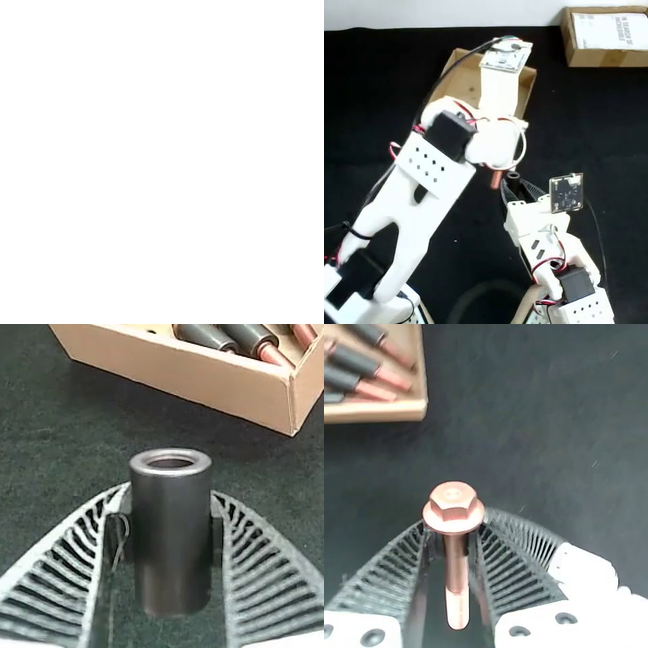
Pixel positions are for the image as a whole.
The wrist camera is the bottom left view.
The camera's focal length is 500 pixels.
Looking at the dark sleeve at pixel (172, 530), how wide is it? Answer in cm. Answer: 1.8 cm.
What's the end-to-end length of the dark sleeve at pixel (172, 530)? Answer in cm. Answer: 3.9 cm.
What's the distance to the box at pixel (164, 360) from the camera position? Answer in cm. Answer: 24.2 cm.
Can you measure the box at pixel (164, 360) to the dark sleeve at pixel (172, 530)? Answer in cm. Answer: 14.1 cm.
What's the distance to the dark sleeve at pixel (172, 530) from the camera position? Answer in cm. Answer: 11.1 cm.
